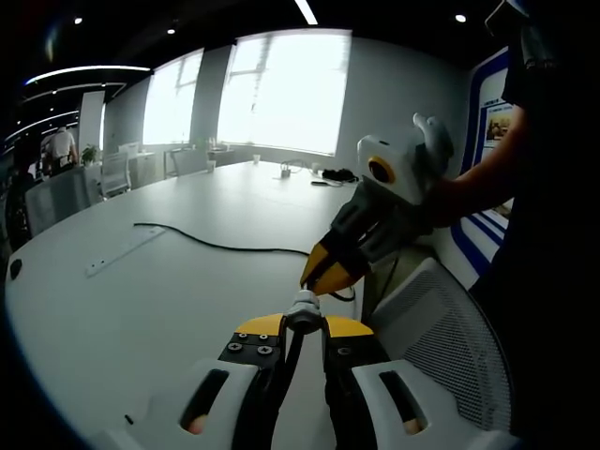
Prompt: Is the gland @ 302,312 farther from the camera than the surface at 200,309?
Response: No

Prompt: Report the depth value at the surface at 394,116. A rough figure will do.
Response: 180cm

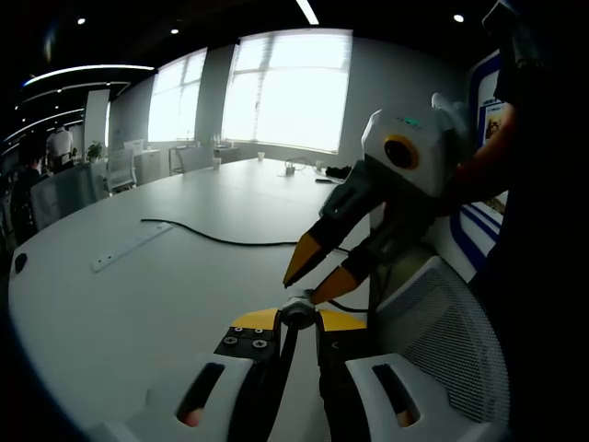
Prompt: Is the surface at 250,76 farther from the camera than the gland @ 296,312?
Response: Yes

Prompt: Report the depth value at the surface at 312,143. A rough figure will do.
Response: 236cm

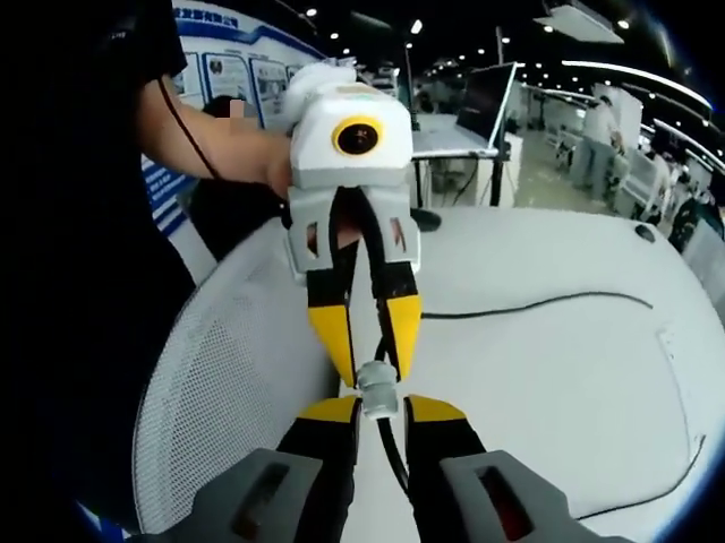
Prompt: Is the surface at 267,344 farther from the camera than the surface at 537,220?
Response: No

Prompt: Report the depth value at the surface at 339,172. A rough figure will do.
Response: 13cm

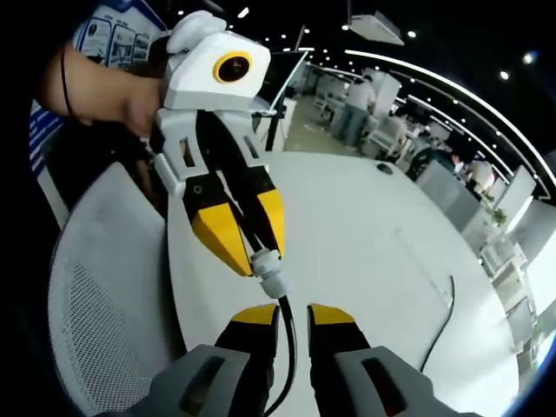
Prompt: Is the surface at 198,221 farther from the camera than the surface at 380,77?
Response: No

Prompt: Report the depth value at the surface at 299,296. A rough figure will do.
Response: 28cm

